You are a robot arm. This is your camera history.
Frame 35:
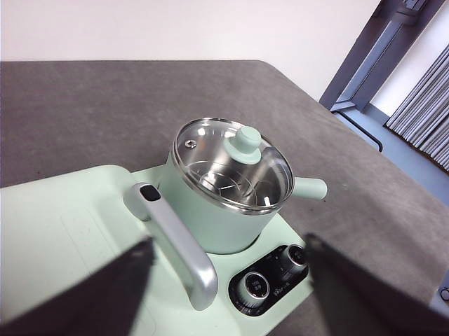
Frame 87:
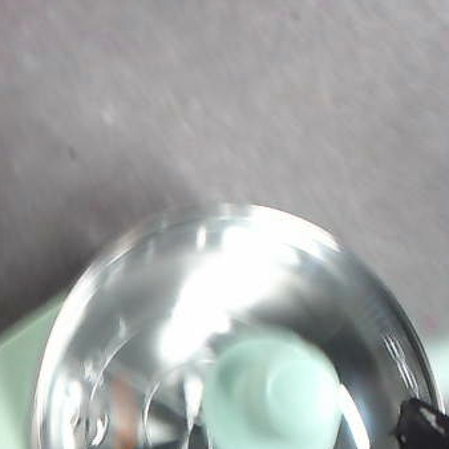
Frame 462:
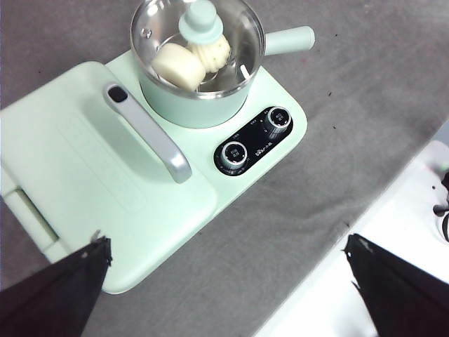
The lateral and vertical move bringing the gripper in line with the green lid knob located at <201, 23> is 0.031 metres to the left and 0.097 metres up.
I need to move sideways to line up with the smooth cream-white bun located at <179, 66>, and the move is 0.059 metres to the left.
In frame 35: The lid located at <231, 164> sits 0.257 metres from the gripper's fingertips.
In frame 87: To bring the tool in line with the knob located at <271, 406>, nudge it right.
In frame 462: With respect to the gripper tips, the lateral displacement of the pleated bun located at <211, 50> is 0.023 metres to the left.
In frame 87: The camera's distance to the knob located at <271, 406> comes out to 0.181 metres.
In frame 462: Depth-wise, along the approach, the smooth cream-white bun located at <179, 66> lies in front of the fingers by 0.283 metres.
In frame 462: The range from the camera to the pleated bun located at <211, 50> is 0.373 metres.
